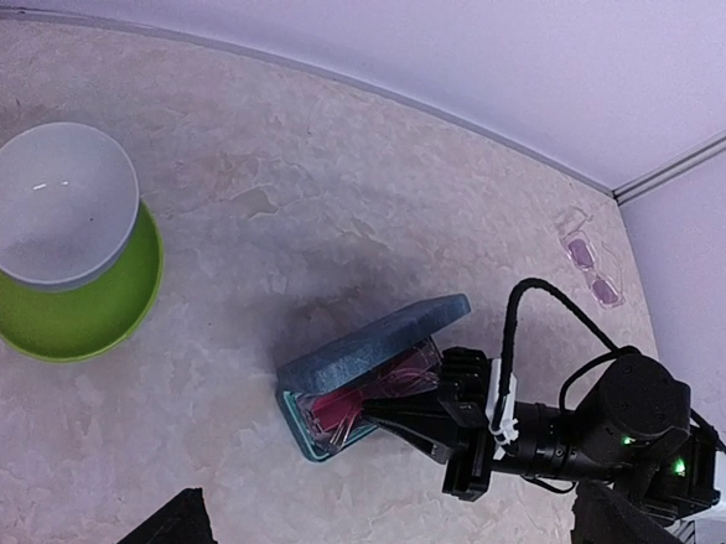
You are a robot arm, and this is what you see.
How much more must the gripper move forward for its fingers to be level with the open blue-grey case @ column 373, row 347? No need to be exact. 19 centimetres
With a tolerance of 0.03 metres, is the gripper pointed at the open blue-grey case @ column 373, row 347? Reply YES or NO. NO
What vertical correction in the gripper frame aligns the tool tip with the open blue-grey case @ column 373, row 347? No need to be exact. 7 centimetres down
